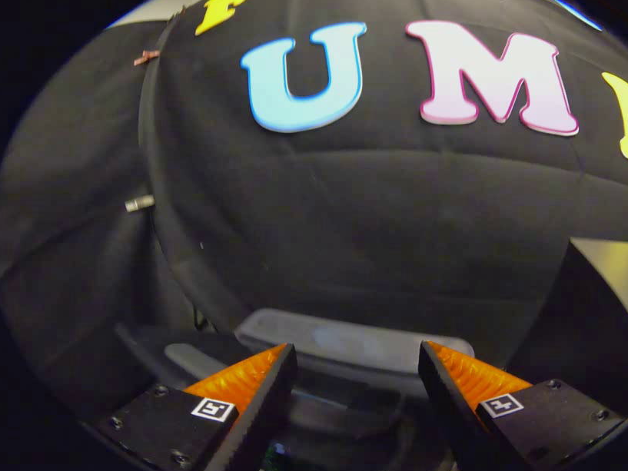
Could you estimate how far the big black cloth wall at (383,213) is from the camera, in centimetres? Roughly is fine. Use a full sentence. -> The big black cloth wall at (383,213) has a depth from the camera of 52cm.
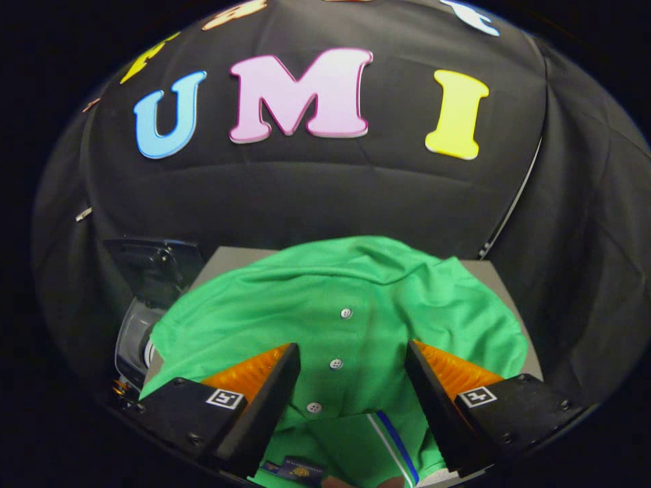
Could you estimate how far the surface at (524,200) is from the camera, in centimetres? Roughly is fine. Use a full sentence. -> The surface at (524,200) has a depth from the camera of 45cm.
